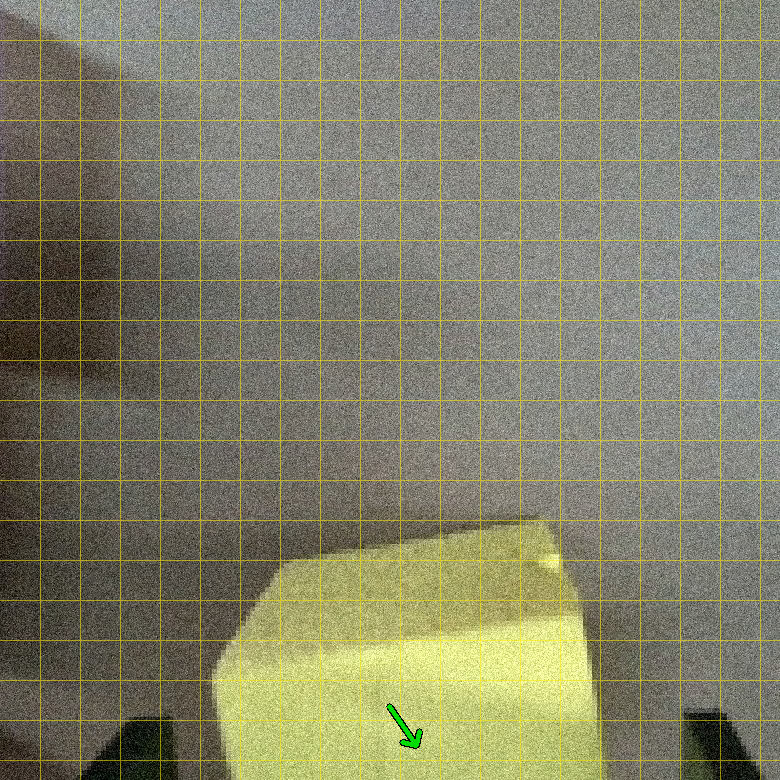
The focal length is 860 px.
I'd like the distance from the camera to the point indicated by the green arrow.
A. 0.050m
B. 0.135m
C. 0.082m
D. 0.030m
B. 0.135m
